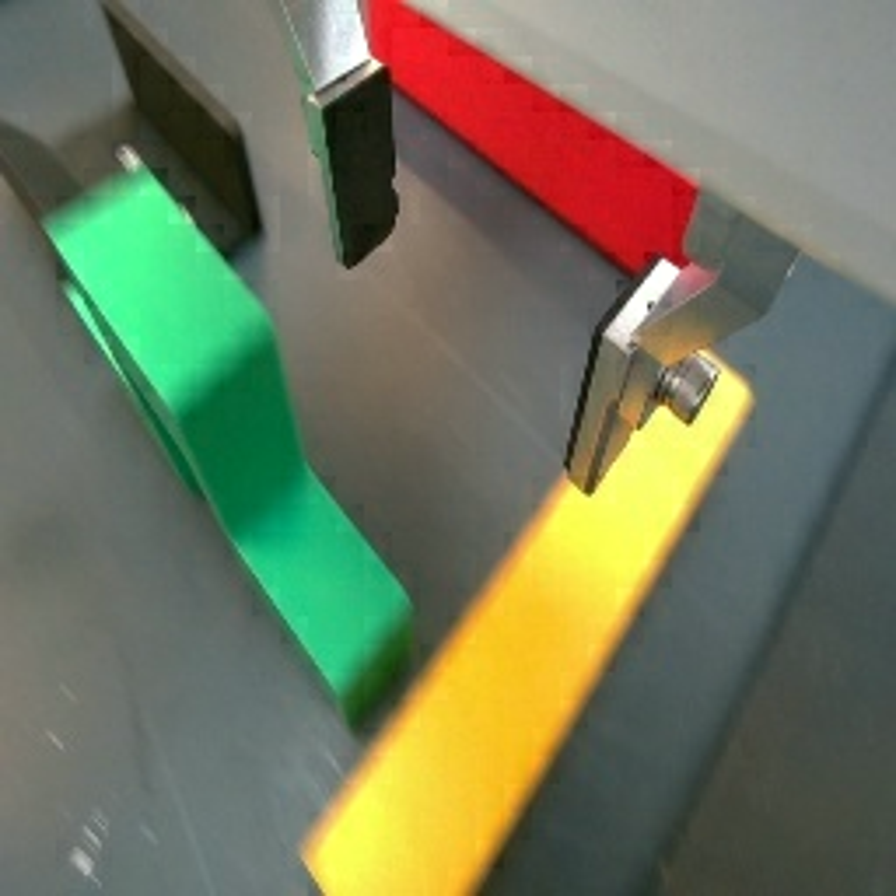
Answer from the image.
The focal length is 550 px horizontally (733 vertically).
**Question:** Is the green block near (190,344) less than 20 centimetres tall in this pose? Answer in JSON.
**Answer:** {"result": true}

